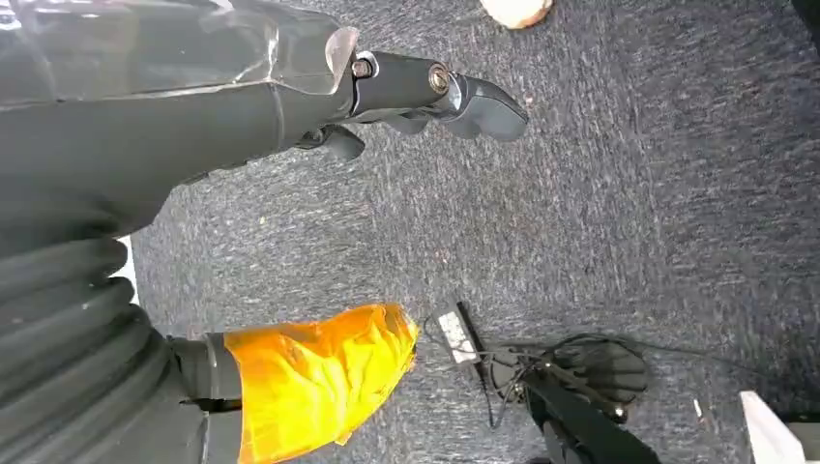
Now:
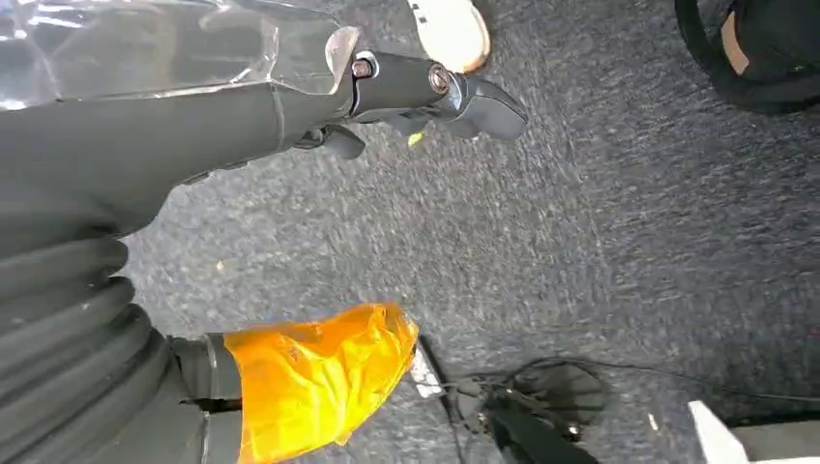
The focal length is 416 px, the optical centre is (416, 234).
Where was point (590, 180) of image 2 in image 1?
[653, 150]
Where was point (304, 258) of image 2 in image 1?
[345, 218]
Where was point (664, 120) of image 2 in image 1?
[748, 85]
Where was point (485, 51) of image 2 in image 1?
[547, 4]
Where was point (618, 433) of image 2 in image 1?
[658, 415]
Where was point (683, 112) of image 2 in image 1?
[772, 77]
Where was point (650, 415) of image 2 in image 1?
[695, 400]
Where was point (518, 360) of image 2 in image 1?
[558, 334]
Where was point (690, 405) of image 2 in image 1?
[742, 395]
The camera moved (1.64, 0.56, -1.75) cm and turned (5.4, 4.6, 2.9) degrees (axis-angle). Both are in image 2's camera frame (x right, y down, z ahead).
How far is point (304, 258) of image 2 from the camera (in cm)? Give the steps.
Same point in image 1: (345, 218)
Lens distortion: small
Without the rotation = (345, 218) rotated by (-5.4, -4.6, -2.9) degrees = (310, 262)
Disparity in x = 310 - 304 = 6 px, too small to triangulate
Depth ≈ 85.3 cm
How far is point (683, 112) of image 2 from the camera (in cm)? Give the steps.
Same point in image 1: (772, 77)
Lens distortion: small
Without the rotation = (772, 77) rotated by (-5.4, -4.6, -2.9) degrees = (702, 113)
Disparity in x = 702 - 683 = 19 px
Pixels from centre = 702 - 416 = 286 px
Depth = (focal length × move right - pixels from centre × move ahead) / disparity = (416 × 1.64 - 286 × (-1.75)) / 19 = (682.24 - (-500.5)) / 19 = 1182.74 / 19 = 62.2 cm
